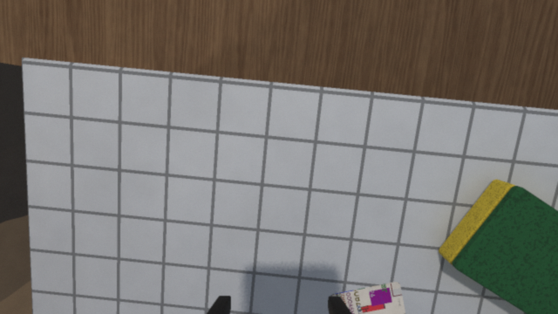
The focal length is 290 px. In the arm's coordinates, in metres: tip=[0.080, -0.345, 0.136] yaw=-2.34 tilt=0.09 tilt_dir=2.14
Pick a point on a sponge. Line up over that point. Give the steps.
Sponge: at (509, 247)
Where the gripper would land: (282, 210)
Error right in the picture ≈ 0.148 m
Error up in the picture ≈ -0.014 m
Picture right, in the arm's axes = (cos(yaw), sin(yaw)) = (cos(-2.34), sin(-2.34)) = (-0.696, -0.718)
Picture up, in the arm's axes = (-sin(yaw), cos(yaw)) = (0.718, -0.696)
Move = error right * picture right + error up * picture up = 0.148 * (-0.696, -0.718) + (-0.014) * (0.718, -0.696) = (-0.113, -0.097) m
Goal = tip + move = (0.080, -0.345) + (-0.113, -0.097) = (-0.033, -0.442) m
Distance to move = sqrt((-0.113)^2 + (-0.097)^2) = 0.149 m
Lined up to begin with (within 0.02 m)? 0.149 >= 0.02, so no
